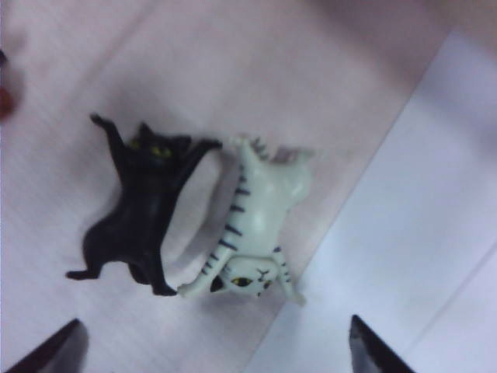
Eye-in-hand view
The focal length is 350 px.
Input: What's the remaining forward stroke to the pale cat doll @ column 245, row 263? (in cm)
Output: 2.1
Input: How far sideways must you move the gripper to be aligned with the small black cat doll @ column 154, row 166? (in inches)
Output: 1.0 left
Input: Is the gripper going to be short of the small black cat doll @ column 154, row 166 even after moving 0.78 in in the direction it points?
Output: yes
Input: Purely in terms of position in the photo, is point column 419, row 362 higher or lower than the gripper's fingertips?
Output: lower
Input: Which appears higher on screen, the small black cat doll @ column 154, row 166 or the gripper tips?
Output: the small black cat doll @ column 154, row 166
